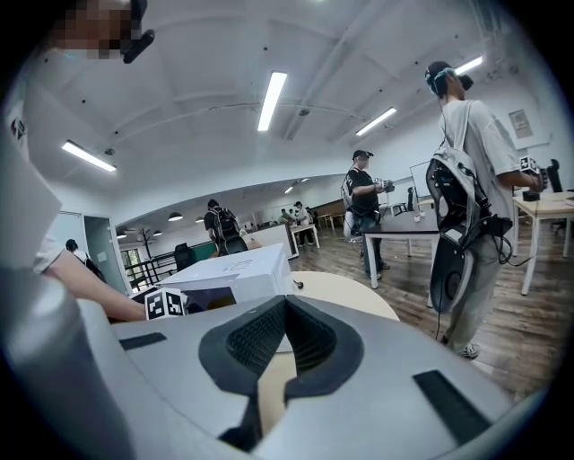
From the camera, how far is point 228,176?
312.5 centimetres

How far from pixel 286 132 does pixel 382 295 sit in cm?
415.7

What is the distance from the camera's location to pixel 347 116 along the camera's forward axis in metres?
2.95

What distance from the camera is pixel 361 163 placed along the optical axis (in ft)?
5.27

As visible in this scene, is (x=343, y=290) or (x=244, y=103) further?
(x=244, y=103)

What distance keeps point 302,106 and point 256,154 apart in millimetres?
1785

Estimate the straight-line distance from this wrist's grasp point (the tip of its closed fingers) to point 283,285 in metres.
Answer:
0.28

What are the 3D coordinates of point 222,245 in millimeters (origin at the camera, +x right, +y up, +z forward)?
(-882, -250, 1814)

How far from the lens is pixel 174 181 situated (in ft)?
8.83

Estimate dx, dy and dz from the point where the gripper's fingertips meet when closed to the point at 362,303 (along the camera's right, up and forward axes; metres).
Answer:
(0.291, -0.222, 0.314)

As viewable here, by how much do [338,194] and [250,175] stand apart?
403.3 centimetres

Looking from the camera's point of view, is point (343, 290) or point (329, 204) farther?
point (329, 204)

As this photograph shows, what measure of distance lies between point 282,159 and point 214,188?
1.99m

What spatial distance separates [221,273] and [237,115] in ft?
11.80

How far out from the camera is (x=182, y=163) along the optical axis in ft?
8.98

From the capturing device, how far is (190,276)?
367mm

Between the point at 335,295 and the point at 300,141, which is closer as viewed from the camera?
the point at 335,295

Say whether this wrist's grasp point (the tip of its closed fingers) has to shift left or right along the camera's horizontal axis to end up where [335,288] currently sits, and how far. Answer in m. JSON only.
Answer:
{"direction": "right", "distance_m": 0.240}

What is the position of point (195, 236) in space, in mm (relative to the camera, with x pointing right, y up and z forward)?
(-3016, -290, 4055)

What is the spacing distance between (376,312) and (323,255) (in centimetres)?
316.0

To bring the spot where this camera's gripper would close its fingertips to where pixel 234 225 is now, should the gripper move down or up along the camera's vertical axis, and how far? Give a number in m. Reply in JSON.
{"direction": "up", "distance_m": 0.097}

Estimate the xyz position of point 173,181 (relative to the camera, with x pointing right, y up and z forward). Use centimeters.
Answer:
(-274.3, 115.6, 268.2)

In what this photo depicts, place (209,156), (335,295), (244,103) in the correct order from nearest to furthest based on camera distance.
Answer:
1. (335,295)
2. (244,103)
3. (209,156)

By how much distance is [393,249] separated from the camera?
2392mm

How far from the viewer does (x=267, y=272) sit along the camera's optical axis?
27.8 cm

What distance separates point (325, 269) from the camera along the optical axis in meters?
2.59

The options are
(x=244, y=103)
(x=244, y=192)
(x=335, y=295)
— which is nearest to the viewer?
(x=335, y=295)
